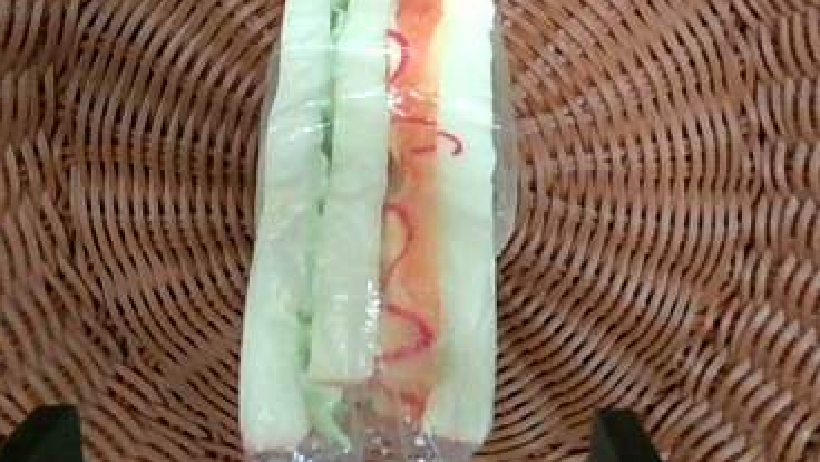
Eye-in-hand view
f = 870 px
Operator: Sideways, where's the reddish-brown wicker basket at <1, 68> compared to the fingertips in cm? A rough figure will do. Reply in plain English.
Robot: Roughly 10 cm to the left for the reddish-brown wicker basket at <1, 68>.
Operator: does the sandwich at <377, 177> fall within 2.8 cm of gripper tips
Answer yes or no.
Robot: No
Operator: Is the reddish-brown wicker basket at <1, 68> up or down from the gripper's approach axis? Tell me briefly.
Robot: The gripper should go up.
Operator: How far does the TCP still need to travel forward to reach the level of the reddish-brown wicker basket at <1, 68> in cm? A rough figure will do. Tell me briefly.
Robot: Approx. 9 cm.
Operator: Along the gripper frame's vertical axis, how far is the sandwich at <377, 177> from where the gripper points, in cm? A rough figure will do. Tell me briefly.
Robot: It's 4 cm up.
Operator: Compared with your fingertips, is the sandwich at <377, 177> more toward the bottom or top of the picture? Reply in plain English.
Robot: The sandwich at <377, 177> is closer to the top edge than the fingertips.
